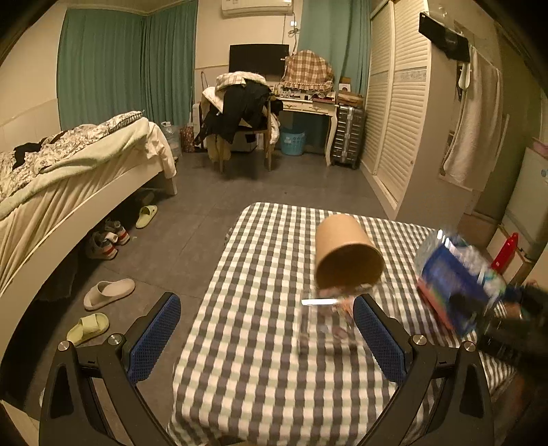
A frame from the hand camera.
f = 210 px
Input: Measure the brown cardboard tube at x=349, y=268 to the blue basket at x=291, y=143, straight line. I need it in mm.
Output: Roughly 2360 millimeters
